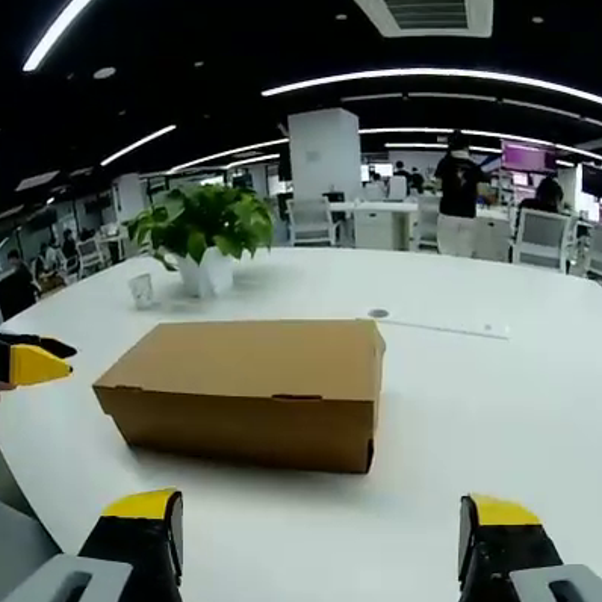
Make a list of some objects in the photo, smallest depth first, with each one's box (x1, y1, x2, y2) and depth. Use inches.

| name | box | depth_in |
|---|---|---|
| brown cardboard box | [94, 321, 384, 473] | 10.1 |
| green potted plant | [129, 185, 272, 296] | 26.8 |
| white office chair | [513, 209, 570, 274] | 81.3 |
| computer monitor | [501, 142, 557, 172] | 92.4 |
| white office chair | [475, 218, 511, 262] | 100.0 |
| white office chair | [413, 197, 440, 251] | 114.4 |
| white office chair | [287, 198, 337, 247] | 130.2 |
| white office chair | [77, 237, 106, 278] | 161.2 |
| white office chair | [387, 175, 408, 201] | 197.2 |

